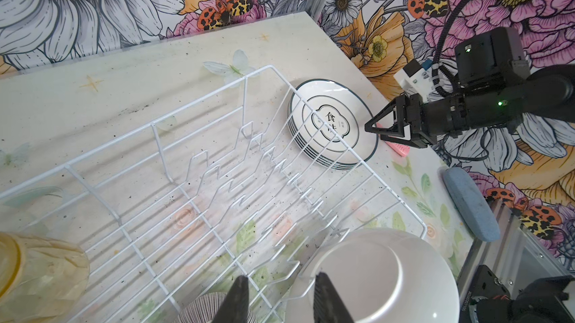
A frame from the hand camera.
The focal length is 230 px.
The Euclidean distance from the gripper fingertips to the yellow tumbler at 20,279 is 222 millimetres.
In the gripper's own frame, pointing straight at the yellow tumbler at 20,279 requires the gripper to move down.
